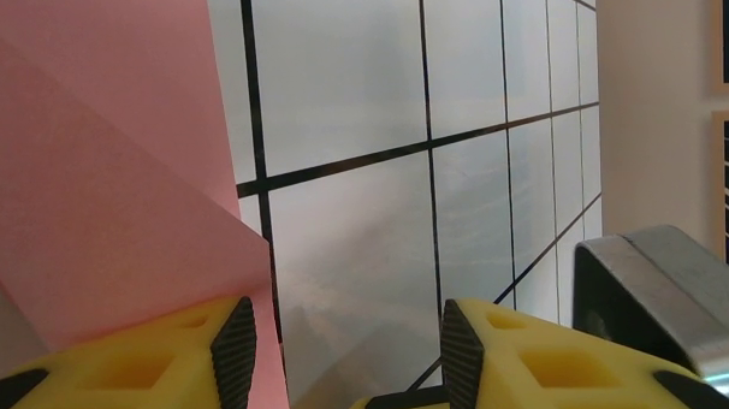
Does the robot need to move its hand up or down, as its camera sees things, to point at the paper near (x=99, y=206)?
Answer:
up
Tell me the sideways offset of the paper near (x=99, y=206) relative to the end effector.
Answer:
left: 1.8 in
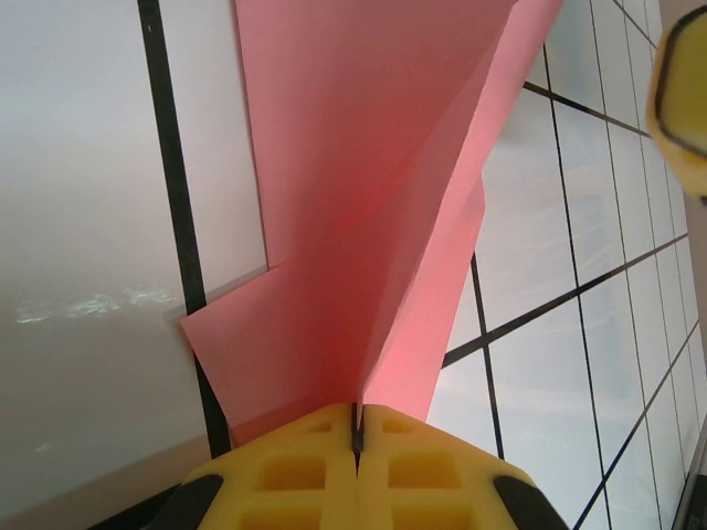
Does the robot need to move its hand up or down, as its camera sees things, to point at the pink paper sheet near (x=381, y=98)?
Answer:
up
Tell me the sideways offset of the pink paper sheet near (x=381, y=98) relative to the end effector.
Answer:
right: 0.2 in
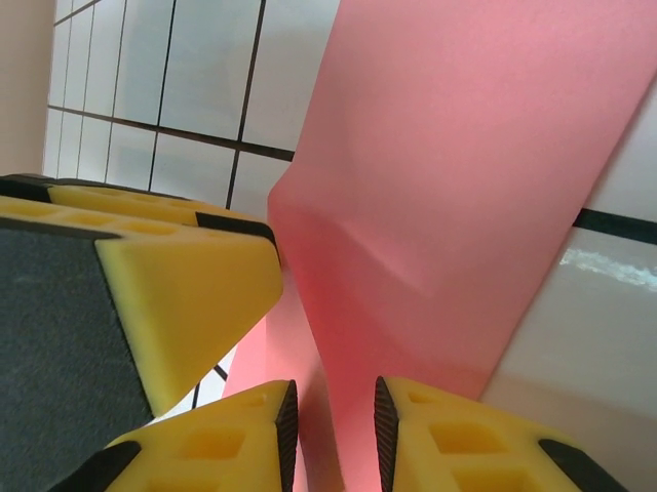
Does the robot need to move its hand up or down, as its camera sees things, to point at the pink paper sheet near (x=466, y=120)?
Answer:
up
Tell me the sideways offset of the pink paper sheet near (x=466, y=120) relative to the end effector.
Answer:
right: 1.2 in
